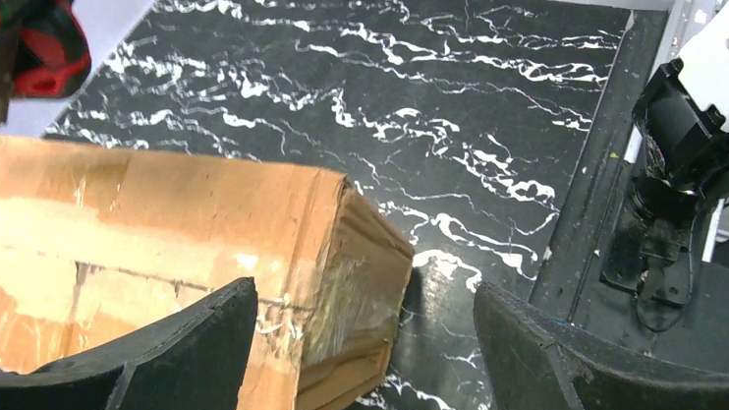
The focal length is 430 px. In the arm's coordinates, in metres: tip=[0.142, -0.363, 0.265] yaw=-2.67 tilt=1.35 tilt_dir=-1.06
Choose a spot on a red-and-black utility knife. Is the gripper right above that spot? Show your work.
Red-and-black utility knife: pixel (24, 39)
Going straight down, the gripper lands at: (420, 387)
Gap right in the image ≈ -0.122 m
Gap up in the image ≈ 0.089 m
Image right, in the arm's axes = (cos(yaw), sin(yaw)) = (cos(-2.67), sin(-2.67)) = (-0.891, -0.454)
Image up, in the arm's axes = (-sin(yaw), cos(yaw)) = (0.454, -0.891)
Move = gap right · image right + gap up · image up = -0.122 · (-0.891, -0.454) + 0.089 · (0.454, -0.891) = (0.149, -0.024) m
Target = tip + move = (0.142, -0.363) + (0.149, -0.024) = (0.291, -0.387) m
Length of the move = √(0.149² + (-0.024)²) = 0.151 m
Lined up (within 0.02 m)? 0.151 ≥ 0.02, so no
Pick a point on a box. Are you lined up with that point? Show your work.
Box: pixel (110, 231)
Going straight down, the gripper lands at: (420, 387)
Gap right in the image ≈ -0.143 m
Gap up in the image ≈ 0.053 m
Image right, in the arm's axes = (cos(yaw), sin(yaw)) = (cos(-2.67), sin(-2.67)) = (-0.891, -0.454)
Image up, in the arm's axes = (-sin(yaw), cos(yaw)) = (0.454, -0.891)
Move = gap right · image right + gap up · image up = -0.143 · (-0.891, -0.454) + 0.053 · (0.454, -0.891) = (0.151, 0.018) m
Target = tip + move = (0.142, -0.363) + (0.151, 0.018) = (0.293, -0.345) m
Length of the move = √(0.151² + 0.018²) = 0.152 m
Lined up (within 0.02 m)? 0.152 ≥ 0.02, so no
